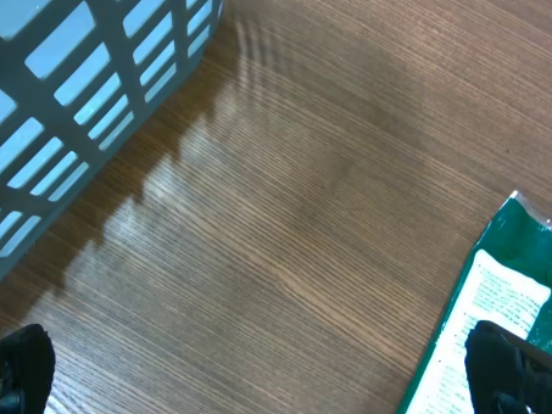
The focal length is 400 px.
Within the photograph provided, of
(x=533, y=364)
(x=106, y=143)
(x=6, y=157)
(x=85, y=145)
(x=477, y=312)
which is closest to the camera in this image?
(x=533, y=364)

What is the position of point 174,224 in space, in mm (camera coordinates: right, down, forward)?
(-66, 12, 255)

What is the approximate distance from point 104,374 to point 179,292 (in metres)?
0.065

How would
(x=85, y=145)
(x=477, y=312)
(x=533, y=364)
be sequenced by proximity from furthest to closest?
1. (x=477, y=312)
2. (x=85, y=145)
3. (x=533, y=364)

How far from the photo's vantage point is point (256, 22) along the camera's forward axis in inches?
11.39

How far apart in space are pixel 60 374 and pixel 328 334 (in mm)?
165

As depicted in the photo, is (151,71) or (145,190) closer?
(151,71)

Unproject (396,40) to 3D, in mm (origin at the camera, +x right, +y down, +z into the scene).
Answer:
(91, -125, 300)

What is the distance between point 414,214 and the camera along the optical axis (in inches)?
10.84

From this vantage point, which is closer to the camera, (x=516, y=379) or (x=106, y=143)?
(x=516, y=379)

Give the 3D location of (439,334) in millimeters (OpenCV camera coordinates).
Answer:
(104, 82, 256)

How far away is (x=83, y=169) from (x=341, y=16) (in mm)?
216

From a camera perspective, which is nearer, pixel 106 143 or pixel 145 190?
pixel 106 143

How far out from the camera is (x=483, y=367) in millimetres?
84

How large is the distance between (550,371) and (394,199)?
21.0 centimetres

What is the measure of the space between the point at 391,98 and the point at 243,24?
12.1cm

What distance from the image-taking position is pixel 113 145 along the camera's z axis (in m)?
0.225

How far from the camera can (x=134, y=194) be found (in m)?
0.255

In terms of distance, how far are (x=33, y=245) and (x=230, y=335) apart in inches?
5.38

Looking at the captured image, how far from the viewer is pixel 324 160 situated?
27.5 cm

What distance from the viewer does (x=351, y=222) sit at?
0.269 metres

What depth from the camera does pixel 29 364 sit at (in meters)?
0.081

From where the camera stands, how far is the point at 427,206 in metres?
0.278
